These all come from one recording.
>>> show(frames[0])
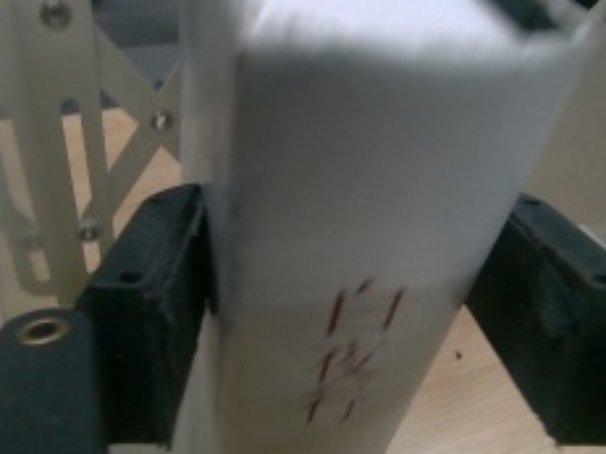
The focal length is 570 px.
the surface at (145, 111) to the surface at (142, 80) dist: 1.3 centimeters
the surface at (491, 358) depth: 28.8 centimeters
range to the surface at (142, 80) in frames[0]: 20.5 centimeters
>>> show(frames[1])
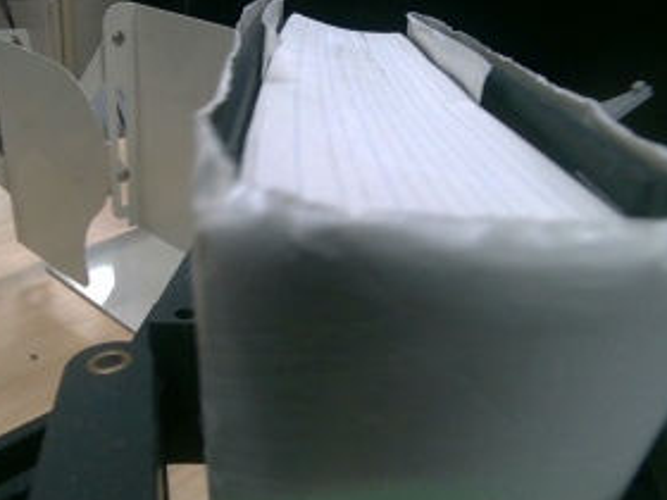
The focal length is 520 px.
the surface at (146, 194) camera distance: 39.0 centimeters
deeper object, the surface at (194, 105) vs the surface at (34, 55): The surface at (194, 105)
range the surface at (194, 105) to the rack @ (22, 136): 10.4 centimeters
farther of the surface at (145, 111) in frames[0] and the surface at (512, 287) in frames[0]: The surface at (145, 111) in frames[0]
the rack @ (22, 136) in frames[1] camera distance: 28.3 centimeters
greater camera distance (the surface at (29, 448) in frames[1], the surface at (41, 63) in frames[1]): The surface at (41, 63) in frames[1]
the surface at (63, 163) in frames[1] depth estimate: 27.4 centimeters
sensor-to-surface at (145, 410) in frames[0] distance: 7.3 centimeters
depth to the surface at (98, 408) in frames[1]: 6.1 centimeters
